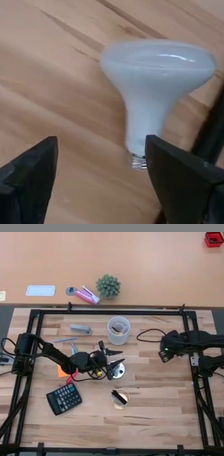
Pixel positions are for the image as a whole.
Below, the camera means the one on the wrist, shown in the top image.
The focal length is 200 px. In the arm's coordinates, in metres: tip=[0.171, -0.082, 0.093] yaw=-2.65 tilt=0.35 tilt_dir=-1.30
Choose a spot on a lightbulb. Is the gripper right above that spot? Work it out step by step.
Lightbulb: pixel (153, 87)
Going straight down, the gripper lands at: (87, 127)
Error right in the picture ≈ 0.052 m
Error up in the picture ≈ 0.038 m
Picture right, in the arm's axes = (cos(yaw), sin(yaw)) = (cos(-2.65), sin(-2.65)) = (-0.882, -0.472)
Picture up, in the arm's axes = (-sin(yaw), cos(yaw)) = (0.472, -0.882)
Move = error right · picture right + error up · picture up = 0.052 · (-0.882, -0.472) + 0.038 · (0.472, -0.882) = (-0.028, -0.058) m
New position = tip + move = (0.171, -0.082) + (-0.028, -0.058) = (0.143, -0.140) m
Length of the move = √((-0.028)² + (-0.058)²) = 0.064 m
Lined up (within 0.02 m)? 0.064 ≥ 0.02, so no
